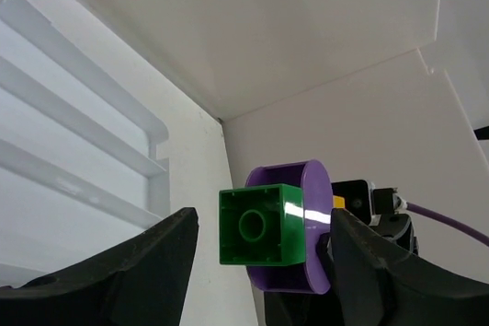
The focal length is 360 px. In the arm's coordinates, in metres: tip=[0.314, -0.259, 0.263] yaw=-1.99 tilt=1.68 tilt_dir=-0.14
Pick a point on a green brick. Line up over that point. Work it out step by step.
Green brick: at (262, 224)
Spot straight below the gripper: (268, 214)
Error right in the picture ≈ 0.003 m
Error up in the picture ≈ -0.001 m
Picture right, in the arm's axes = (cos(yaw), sin(yaw)) = (cos(-1.99), sin(-1.99)) = (-0.407, -0.913)
Picture up, in the arm's axes = (-sin(yaw), cos(yaw)) = (0.913, -0.407)
Move = error right * picture right + error up * picture up = 0.003 * (-0.407, -0.913) + (-0.001) * (0.913, -0.407) = (-0.002, -0.002) m
New position = tip + move = (0.314, -0.259) + (-0.002, -0.002) = (0.312, -0.261) m
Distance to move = sqrt((-0.002)^2 + (-0.002)^2) = 0.003 m
Lined up already (within 0.02 m)? 0.003 < 0.02, so yes
